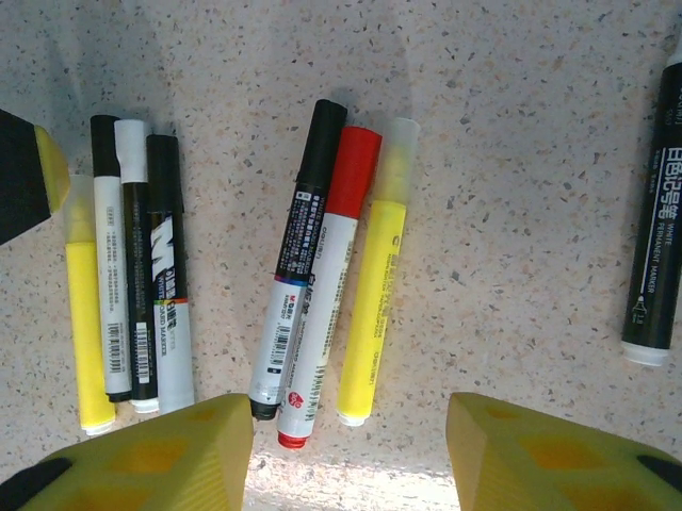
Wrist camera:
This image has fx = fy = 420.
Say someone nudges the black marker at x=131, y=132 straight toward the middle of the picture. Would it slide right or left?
Right
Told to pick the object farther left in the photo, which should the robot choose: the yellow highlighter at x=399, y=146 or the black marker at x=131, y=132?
The black marker
